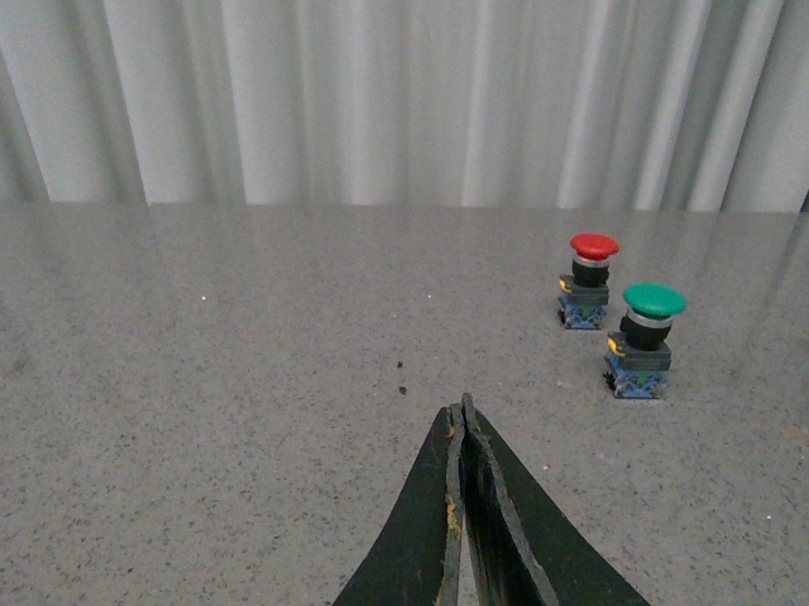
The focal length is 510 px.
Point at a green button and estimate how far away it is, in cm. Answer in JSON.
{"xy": [655, 302], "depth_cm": 31.9}
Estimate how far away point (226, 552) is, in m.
0.24
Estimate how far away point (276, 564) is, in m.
0.24
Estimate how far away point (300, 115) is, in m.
0.70
